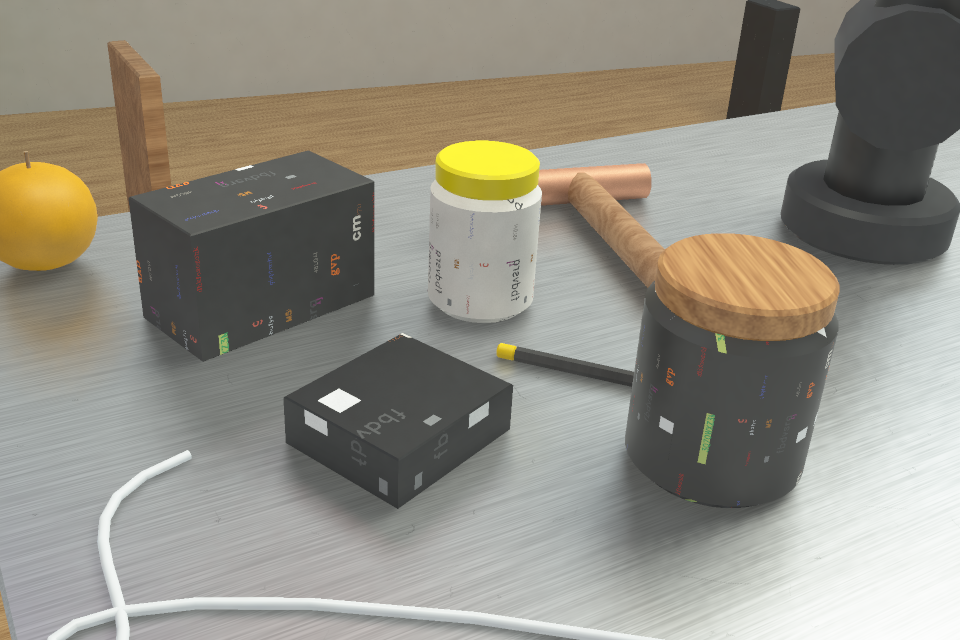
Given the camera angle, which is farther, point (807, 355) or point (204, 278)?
point (204, 278)

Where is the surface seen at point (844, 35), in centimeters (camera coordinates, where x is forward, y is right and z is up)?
(70.4, 24.7, 19.3)

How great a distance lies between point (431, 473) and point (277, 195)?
0.194 meters

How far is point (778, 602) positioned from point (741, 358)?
101mm

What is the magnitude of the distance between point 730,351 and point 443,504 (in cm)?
14.5

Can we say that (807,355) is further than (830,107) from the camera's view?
No

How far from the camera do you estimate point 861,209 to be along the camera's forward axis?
710 millimetres

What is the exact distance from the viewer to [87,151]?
2.781 m

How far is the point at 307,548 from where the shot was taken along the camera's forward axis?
442mm

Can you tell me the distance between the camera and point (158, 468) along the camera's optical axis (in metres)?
0.478

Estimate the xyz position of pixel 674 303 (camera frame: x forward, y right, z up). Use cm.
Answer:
(44.7, 8.4, 0.7)

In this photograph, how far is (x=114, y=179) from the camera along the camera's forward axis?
2.623 meters

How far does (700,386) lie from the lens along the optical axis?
0.446 m

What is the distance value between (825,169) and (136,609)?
58.4 centimetres

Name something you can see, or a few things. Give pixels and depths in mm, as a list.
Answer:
- jar (483, 230): 582 mm
- pencil (565, 364): 570 mm

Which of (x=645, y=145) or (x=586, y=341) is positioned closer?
(x=586, y=341)

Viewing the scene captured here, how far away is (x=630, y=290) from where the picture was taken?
665 mm

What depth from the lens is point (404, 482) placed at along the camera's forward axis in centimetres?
46.3
